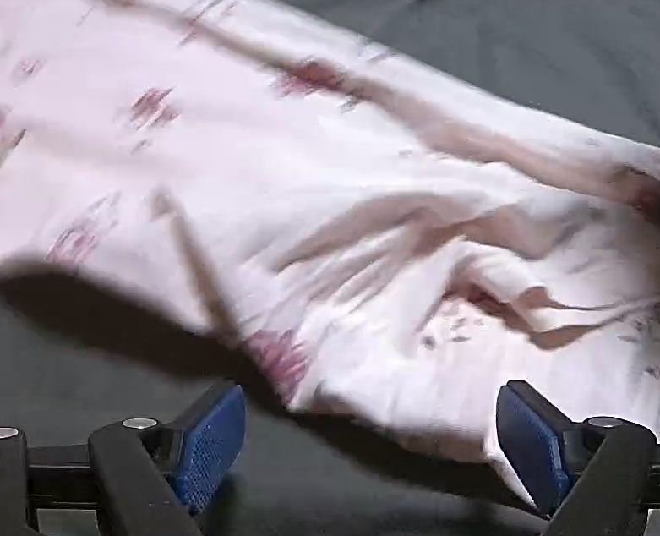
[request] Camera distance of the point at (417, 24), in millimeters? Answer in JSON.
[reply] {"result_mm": 385}
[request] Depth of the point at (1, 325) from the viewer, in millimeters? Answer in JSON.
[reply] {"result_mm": 208}
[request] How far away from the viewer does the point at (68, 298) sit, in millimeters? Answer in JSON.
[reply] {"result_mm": 220}
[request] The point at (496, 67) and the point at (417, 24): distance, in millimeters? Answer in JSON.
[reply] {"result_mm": 69}
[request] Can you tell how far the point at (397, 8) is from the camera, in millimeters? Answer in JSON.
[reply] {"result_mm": 405}
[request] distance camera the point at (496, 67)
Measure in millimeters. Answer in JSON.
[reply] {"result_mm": 344}
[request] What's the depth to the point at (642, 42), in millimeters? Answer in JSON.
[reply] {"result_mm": 381}
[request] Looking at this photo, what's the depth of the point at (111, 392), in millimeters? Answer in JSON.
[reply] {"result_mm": 189}
